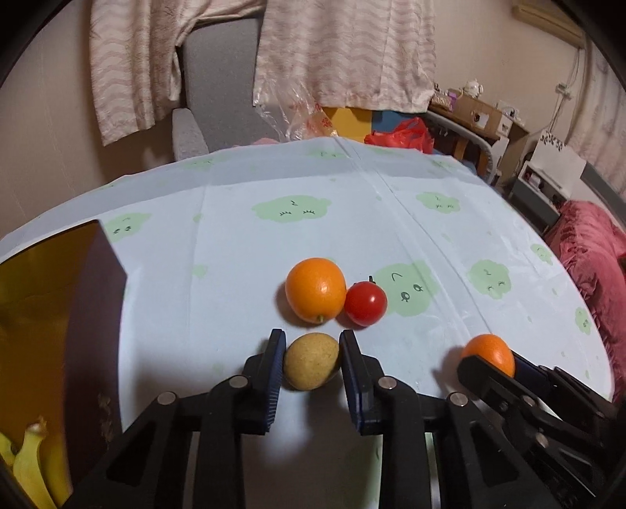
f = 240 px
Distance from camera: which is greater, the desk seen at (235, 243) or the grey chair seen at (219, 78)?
grey chair
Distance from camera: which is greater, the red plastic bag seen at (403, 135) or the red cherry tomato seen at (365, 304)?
red plastic bag
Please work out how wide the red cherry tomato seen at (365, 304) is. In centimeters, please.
2.6
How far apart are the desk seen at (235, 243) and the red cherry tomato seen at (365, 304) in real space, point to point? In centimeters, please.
11.1
